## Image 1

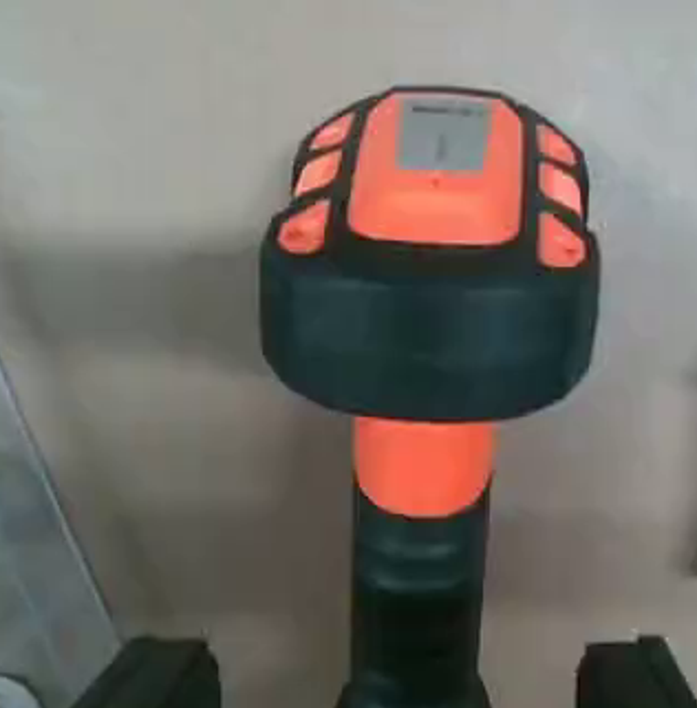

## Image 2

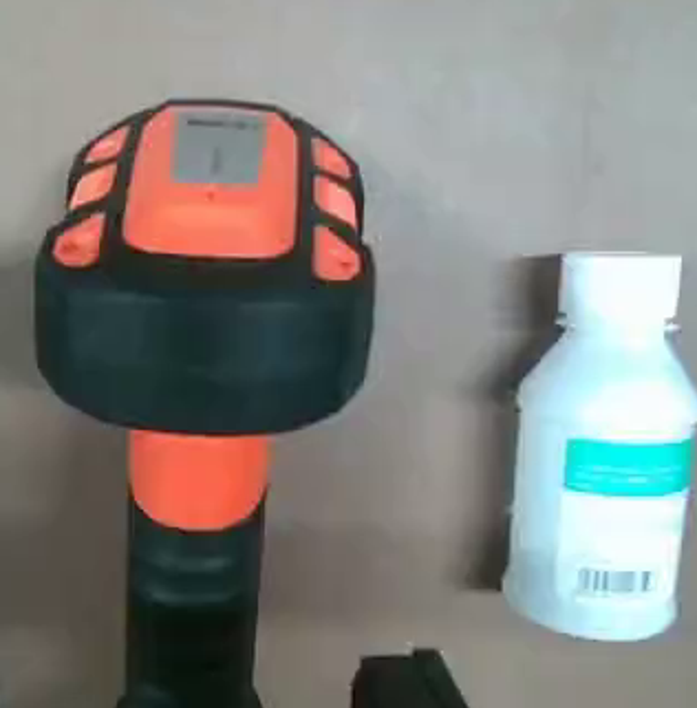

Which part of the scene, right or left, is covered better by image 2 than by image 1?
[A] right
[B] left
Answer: [A]
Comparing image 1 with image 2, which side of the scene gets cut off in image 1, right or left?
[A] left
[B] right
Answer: [B]
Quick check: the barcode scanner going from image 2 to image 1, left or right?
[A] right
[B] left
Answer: [A]
